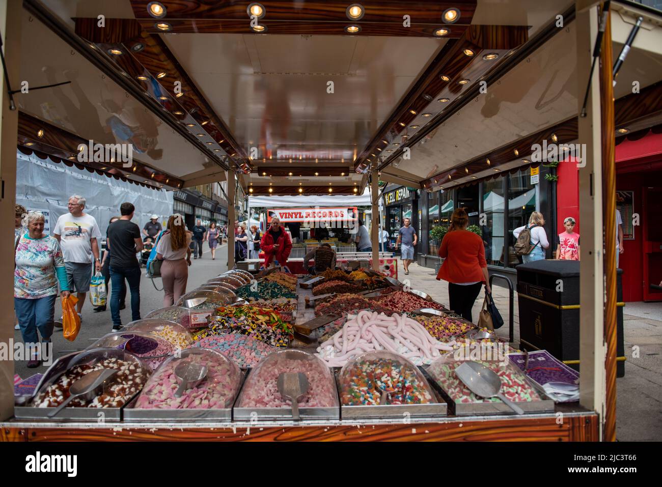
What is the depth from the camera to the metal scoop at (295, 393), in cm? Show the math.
Opposite edges: (293, 371), (293, 419)
Real size across the line of sight ≈ 22.9 cm
Size in the image = 419 - 371 = 48 px
Focal length ≈ 370 px
Distance from the camera = focal length · real size / size in the image = 370 · 22.9 / 48 = 176.5 cm
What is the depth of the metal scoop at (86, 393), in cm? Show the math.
Opposite edges: (49, 417), (113, 369)
Real size across the line of sight ≈ 37.9 cm
Size in the image = √((113 - 49)² + (417 - 369)²) = 80 px
Distance from the camera = focal length · real size / size in the image = 370 · 37.9 / 80 = 175.3 cm
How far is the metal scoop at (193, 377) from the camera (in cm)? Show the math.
Opposite edges: (182, 361), (182, 395)
Real size across the line of sight ≈ 16.8 cm
Size in the image = 395 - 361 = 34 px
Distance from the camera = focal length · real size / size in the image = 370 · 16.8 / 34 = 182.8 cm
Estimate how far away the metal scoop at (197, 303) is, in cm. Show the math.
Opposite edges: (185, 304), (206, 299)
Real size across the line of sight ≈ 21.4 cm
Size in the image = √((206 - 185)² + (304 - 299)²) = 22 px
Distance from the camera = focal length · real size / size in the image = 370 · 21.4 / 22 = 359.9 cm
